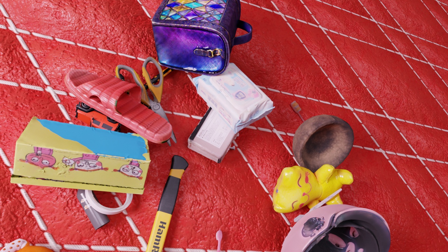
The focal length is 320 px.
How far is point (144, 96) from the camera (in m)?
0.731
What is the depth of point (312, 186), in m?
0.747
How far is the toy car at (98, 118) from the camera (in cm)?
67.6
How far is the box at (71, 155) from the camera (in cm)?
60.3
